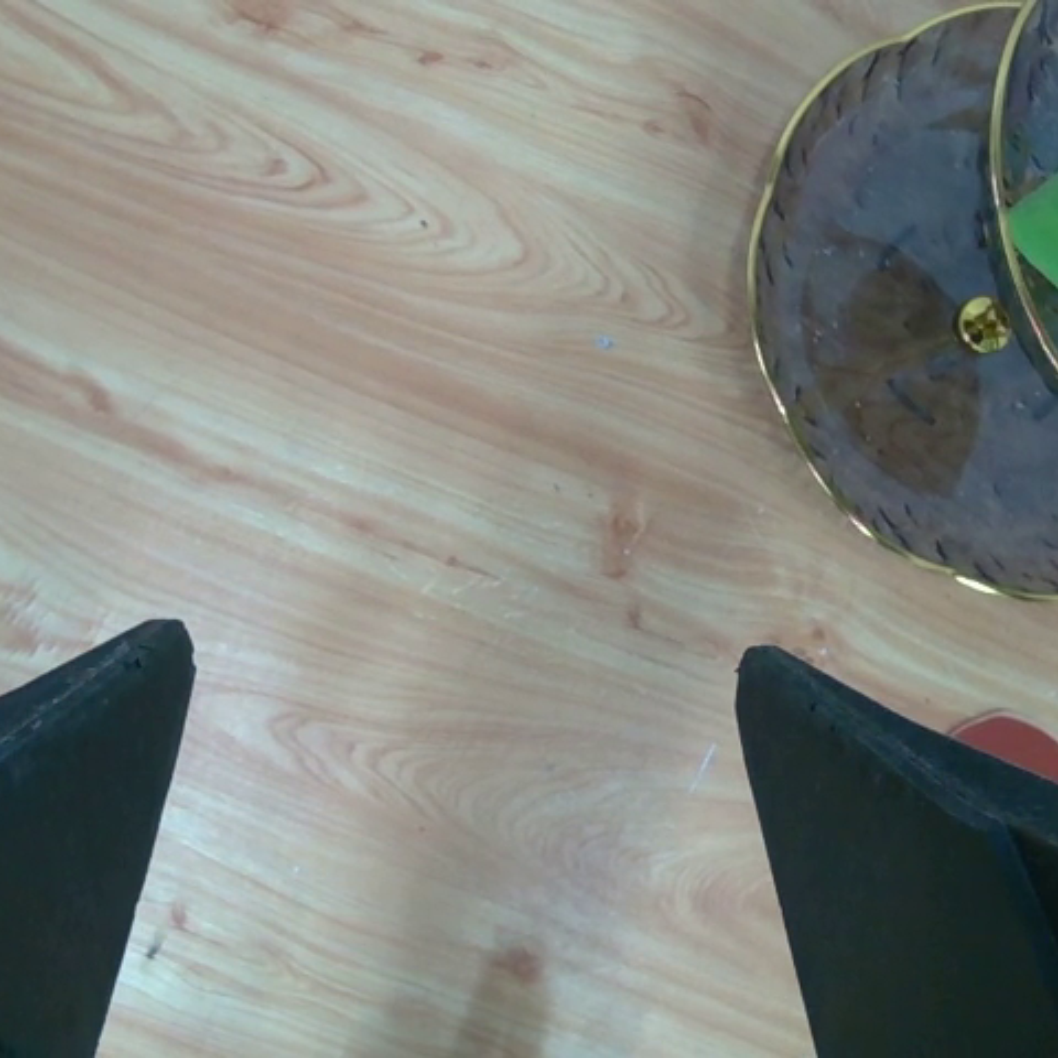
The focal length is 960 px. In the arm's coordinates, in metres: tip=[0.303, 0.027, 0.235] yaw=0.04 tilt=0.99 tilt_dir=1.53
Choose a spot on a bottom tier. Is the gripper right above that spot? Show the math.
Bottom tier: pixel (959, 461)
Spot straight below the gripper: (396, 651)
Error right in the picture ≈ 0.234 m
Error up in the picture ≈ 0.084 m
Picture right, in the arm's axes = (cos(yaw), sin(yaw)) = (cos(0.04), sin(0.04)) = (0.999, 0.040)
Picture up, in the arm's axes = (-sin(yaw), cos(yaw)) = (-0.040, 0.999)
Move = error right × picture right + error up × picture up = 0.234 × (0.999, 0.040) + 0.084 × (-0.040, 0.999) = (0.230, 0.093) m
Target = tip + move = (0.303, 0.027) + (0.230, 0.093) = (0.533, 0.120) m
Length of the move = √(0.230² + 0.093²) = 0.248 m
Lined up (within 0.02 m)? 0.248 ≥ 0.02, so no
